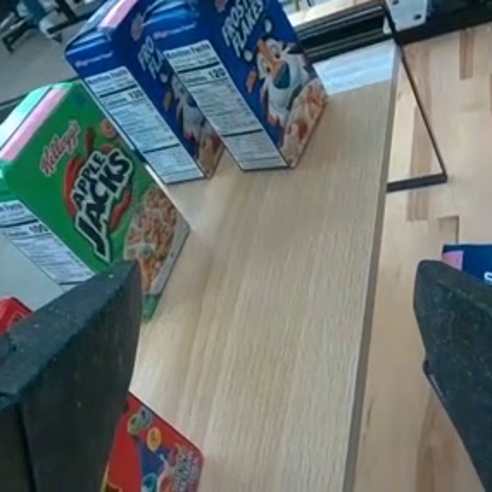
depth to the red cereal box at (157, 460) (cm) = 21.5
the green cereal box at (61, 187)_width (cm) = 7.9
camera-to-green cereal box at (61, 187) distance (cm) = 27.8
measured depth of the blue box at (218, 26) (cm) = 30.2
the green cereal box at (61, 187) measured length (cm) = 12.6
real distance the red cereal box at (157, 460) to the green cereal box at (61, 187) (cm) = 13.5
